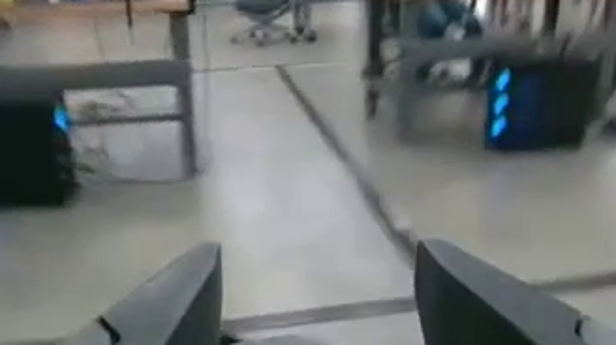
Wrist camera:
Q: Looking at this photo, is the point at [175, 242] or the point at [226, 194] farther from where the picture was taken?
A: the point at [226, 194]
Q: Depth check: which is nearer the camera, the point at [89, 152] or the point at [288, 19]?
A: the point at [89, 152]
Q: how much behind the point at [526, 242] is the point at [515, 64]
Round it.
A: 0.8 m
